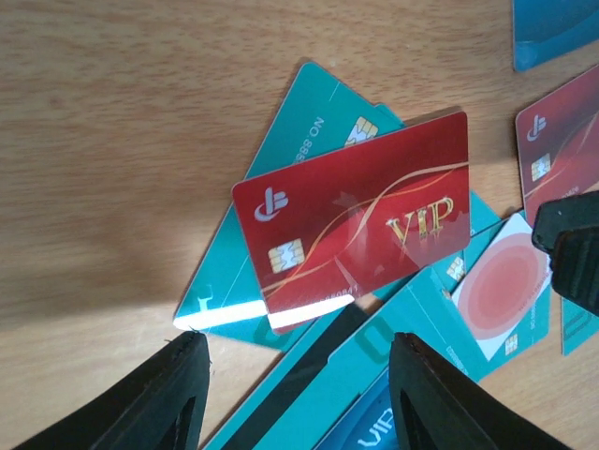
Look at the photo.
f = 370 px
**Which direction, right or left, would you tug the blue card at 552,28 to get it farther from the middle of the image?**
right

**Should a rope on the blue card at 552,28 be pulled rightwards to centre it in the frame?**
no

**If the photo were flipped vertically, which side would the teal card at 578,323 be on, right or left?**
right

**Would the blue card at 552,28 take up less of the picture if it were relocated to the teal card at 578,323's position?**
yes

